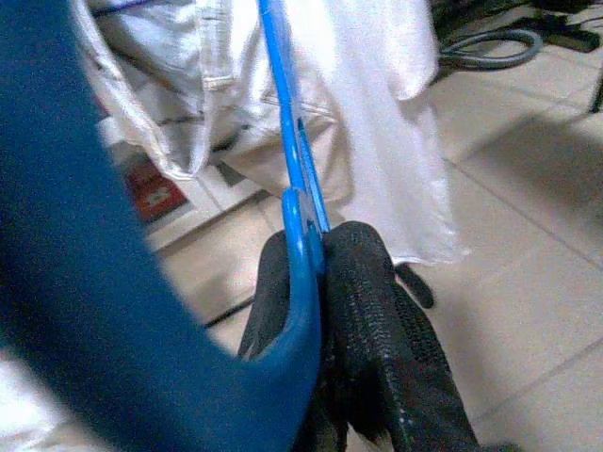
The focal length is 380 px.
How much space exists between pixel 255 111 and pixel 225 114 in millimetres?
36

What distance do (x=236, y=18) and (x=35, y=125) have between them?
389 mm

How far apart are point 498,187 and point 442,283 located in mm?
353

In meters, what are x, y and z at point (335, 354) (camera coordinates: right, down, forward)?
(0.006, 0.022, 0.062)

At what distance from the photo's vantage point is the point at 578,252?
34.57 inches

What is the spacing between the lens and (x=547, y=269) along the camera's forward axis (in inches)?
34.05

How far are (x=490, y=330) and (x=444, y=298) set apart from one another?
0.366ft

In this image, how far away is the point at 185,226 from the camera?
43.24 inches

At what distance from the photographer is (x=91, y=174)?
50 mm

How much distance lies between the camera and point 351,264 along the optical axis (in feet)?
0.235

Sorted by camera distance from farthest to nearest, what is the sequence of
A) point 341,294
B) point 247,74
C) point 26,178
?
point 247,74 > point 341,294 > point 26,178

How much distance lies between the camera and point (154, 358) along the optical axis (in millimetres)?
49

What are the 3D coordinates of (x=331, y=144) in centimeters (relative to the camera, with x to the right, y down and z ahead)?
(4.2, -11.0, 54.9)

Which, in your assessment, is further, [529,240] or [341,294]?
[529,240]

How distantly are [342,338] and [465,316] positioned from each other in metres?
0.866

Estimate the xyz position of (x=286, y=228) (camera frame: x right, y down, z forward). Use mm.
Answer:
(-3, 1, 77)

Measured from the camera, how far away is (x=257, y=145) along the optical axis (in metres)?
0.501

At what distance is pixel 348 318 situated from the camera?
63 mm

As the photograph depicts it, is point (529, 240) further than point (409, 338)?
Yes

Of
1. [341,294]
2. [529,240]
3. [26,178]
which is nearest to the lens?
[26,178]

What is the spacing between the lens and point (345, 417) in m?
0.060

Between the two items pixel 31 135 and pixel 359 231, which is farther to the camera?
pixel 359 231
